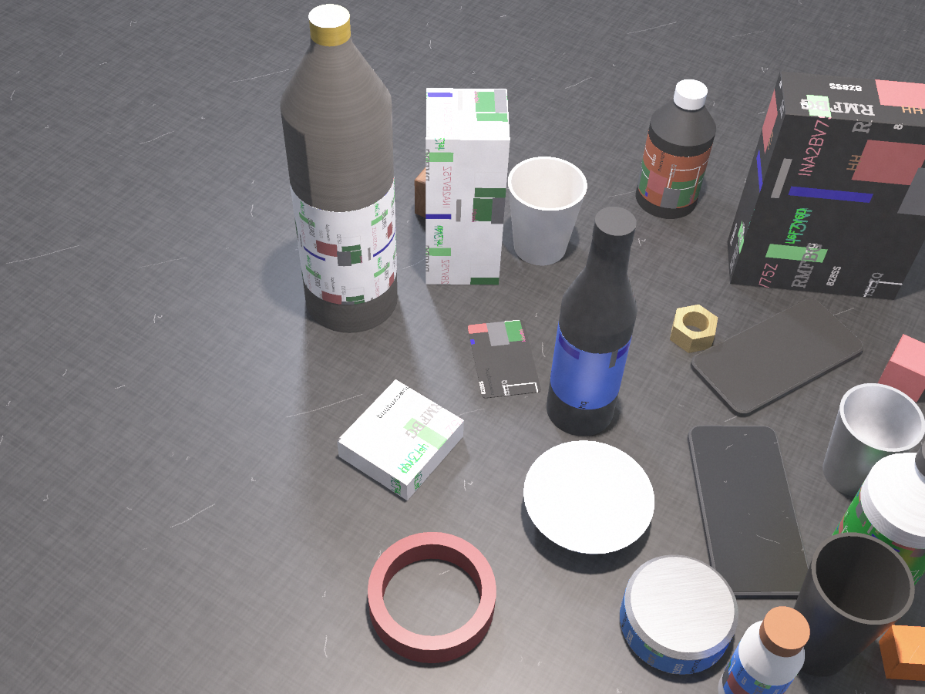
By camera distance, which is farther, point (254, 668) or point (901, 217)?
point (901, 217)

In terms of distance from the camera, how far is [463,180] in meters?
0.938

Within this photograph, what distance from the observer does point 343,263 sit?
92.7 centimetres

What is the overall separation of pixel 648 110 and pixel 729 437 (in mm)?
455

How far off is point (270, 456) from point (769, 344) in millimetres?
467

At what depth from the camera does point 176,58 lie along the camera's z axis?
1.257 m

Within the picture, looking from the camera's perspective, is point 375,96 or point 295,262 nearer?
point 375,96

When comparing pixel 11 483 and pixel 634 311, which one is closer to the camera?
pixel 634 311

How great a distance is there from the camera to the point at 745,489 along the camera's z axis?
2.936 ft

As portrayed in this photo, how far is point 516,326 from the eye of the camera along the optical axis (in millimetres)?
1010

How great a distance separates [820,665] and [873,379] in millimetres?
307

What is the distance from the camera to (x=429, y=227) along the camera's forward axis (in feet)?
3.222

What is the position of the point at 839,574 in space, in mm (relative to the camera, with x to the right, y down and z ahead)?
(276, 167, 784)

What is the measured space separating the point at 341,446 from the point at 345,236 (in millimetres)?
177

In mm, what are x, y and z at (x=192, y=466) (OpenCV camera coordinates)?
(-228, 101, 904)

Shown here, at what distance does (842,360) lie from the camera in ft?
3.237

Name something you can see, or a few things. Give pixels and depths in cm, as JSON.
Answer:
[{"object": "bottle", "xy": [341, 178], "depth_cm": 85.2}, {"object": "cup", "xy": [544, 190], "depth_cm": 105.9}]

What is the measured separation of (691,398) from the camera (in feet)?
3.161
